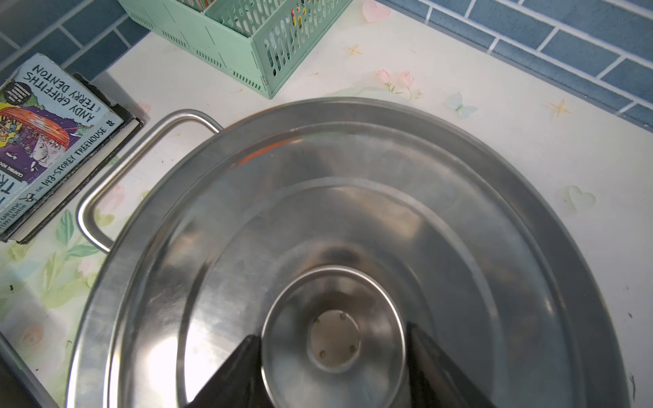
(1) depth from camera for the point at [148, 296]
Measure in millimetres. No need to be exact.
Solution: Approximately 115 mm.
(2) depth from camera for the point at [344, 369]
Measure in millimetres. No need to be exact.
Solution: Approximately 93 mm.
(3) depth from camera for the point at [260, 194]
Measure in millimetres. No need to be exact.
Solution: Approximately 130 mm.
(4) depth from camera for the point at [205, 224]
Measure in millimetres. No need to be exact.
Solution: Approximately 126 mm.
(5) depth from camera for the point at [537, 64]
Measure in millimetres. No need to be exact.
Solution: Approximately 378 mm.
